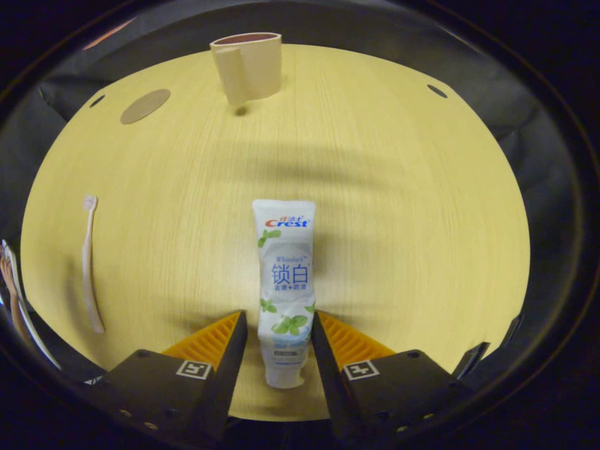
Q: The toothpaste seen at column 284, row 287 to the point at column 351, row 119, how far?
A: approx 7.9 inches
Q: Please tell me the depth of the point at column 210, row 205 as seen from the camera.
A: It's about 5.9 inches away.
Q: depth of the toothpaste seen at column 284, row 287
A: Maybe 4.4 inches.
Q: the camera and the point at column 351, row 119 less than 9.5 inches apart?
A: yes
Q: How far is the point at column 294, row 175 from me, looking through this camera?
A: The depth is 6.4 inches.
